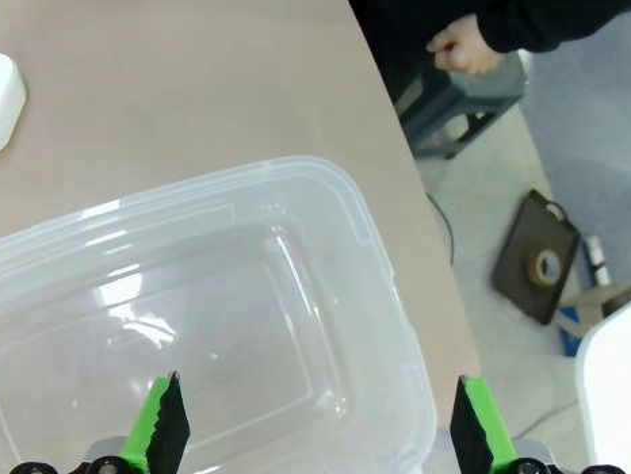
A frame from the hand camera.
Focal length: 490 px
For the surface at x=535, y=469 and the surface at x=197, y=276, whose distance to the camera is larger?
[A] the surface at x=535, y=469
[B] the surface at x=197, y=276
B
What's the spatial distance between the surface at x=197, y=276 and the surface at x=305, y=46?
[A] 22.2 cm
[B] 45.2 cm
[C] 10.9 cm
A
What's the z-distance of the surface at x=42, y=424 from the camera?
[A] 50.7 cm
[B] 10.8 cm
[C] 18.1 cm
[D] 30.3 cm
D
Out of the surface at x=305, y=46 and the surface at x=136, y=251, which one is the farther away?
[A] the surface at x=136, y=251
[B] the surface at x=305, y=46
B
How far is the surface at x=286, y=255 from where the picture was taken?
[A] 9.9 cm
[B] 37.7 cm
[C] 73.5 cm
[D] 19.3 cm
B
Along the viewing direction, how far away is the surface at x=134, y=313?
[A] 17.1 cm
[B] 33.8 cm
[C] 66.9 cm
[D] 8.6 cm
B
